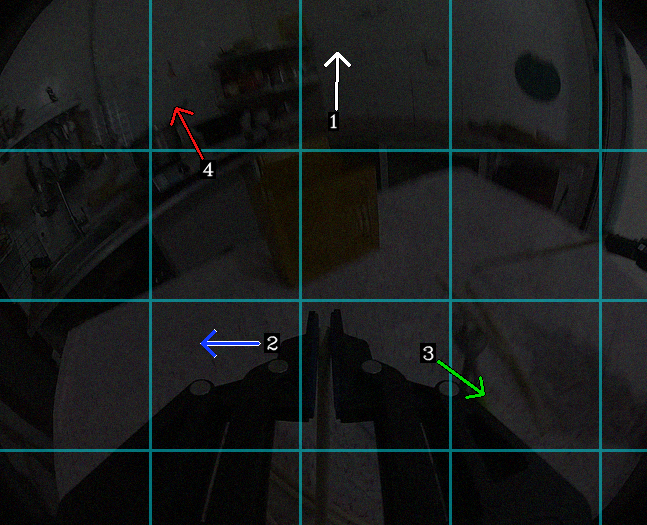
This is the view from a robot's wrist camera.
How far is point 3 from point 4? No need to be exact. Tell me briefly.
Straight-line distance, point 3 to point 4: 177 cm.
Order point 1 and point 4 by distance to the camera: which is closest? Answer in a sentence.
Of point 1 and point 4, nearest the camera position is point 4.
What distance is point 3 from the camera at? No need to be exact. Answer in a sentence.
As far as I can tell, point 3 is 17 cm from the camera.
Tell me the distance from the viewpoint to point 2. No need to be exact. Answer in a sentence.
The estimated depth of point 2 from the camera is 27 cm.
